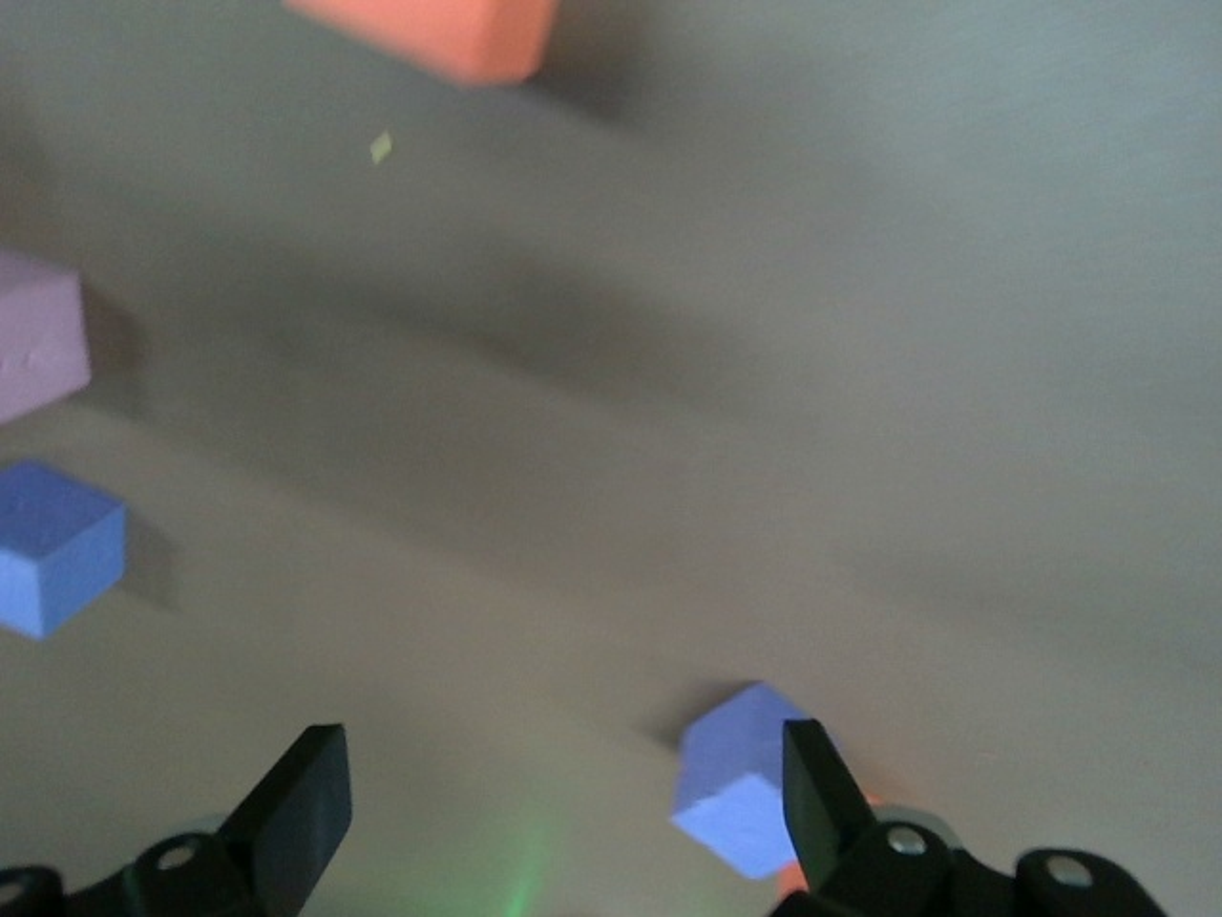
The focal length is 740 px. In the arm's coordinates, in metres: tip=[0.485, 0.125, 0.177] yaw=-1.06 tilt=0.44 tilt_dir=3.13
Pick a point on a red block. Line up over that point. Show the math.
Red block: pixel (478, 42)
Where the gripper would land: (680, 406)
Error right in the image: about -0.054 m
Error up in the image: about 0.137 m
Image right, in the arm's axes = (cos(yaw), sin(yaw)) = (cos(-1.06), sin(-1.06)) = (0.489, -0.872)
Image up, in the arm's axes = (-sin(yaw), cos(yaw)) = (0.872, 0.489)
Move = error right * image right + error up * image up = -0.054 * (0.489, -0.872) + 0.137 * (0.872, 0.489) = (0.093, 0.114) m
New position = tip + move = (0.485, 0.125) + (0.093, 0.114) = (0.578, 0.239) m
Distance to move = sqrt(0.093^2 + 0.114^2) = 0.147 m
Already lined up (within 0.02 m)? 0.147 >= 0.02, so no
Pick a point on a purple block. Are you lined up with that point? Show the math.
Purple block: pixel (44, 352)
Where the gripper would land: (680, 406)
Error right in the image: about -0.297 m
Error up in the image: about 0.014 m
Image right, in the arm's axes = (cos(yaw), sin(yaw)) = (cos(-1.06), sin(-1.06)) = (0.489, -0.872)
Image up, in the arm's axes = (-sin(yaw), cos(yaw)) = (0.872, 0.489)
Move = error right * image right + error up * image up = -0.297 * (0.489, -0.872) + 0.014 * (0.872, 0.489) = (-0.133, 0.266) m
New position = tip + move = (0.485, 0.125) + (-0.133, 0.266) = (0.352, 0.391) m
Distance to move = sqrt((-0.133)^2 + 0.266^2) = 0.297 m
Lined up (within 0.02 m)? 0.297 >= 0.02, so no
